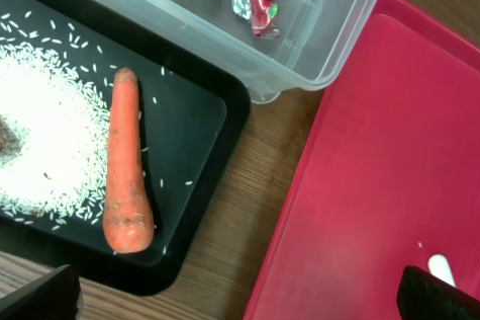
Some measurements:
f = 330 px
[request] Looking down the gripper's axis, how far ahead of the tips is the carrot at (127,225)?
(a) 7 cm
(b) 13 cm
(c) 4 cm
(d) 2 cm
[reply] b
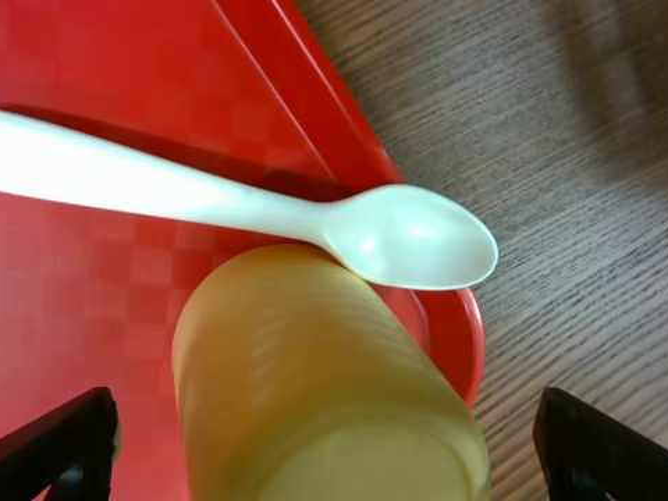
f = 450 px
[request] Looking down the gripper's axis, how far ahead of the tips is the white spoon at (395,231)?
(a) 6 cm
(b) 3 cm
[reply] a
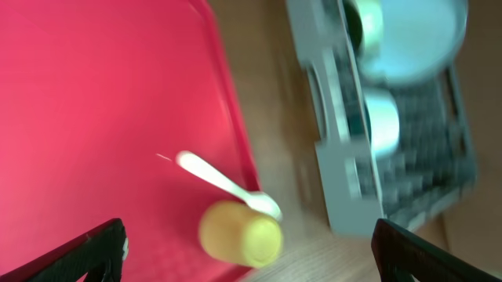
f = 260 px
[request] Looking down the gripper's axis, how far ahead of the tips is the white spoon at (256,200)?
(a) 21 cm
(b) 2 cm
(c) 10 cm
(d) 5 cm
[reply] a
